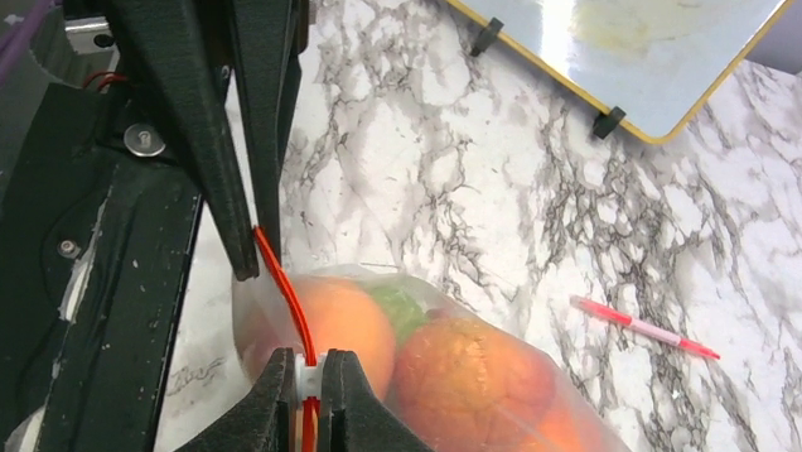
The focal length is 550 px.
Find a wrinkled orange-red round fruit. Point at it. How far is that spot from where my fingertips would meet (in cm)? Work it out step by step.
Where the fingertips would meet: pixel (316, 359), depth ≈ 14.9 cm
Wrinkled orange-red round fruit: pixel (473, 376), depth ≈ 22.0 cm
Forward = object depth − fingertip depth = 22.0 − 14.9 = 7.1 cm
Right of the fingertips ≈ 6.0 cm
Down from the fingertips ≈ 1.6 cm
Straight-line distance = √(forward² + right² + down²) = √(7.1² + 6.0² + 1.6²) = 9.4 cm
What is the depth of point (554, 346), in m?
0.433
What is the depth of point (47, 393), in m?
0.322
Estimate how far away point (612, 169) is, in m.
0.534
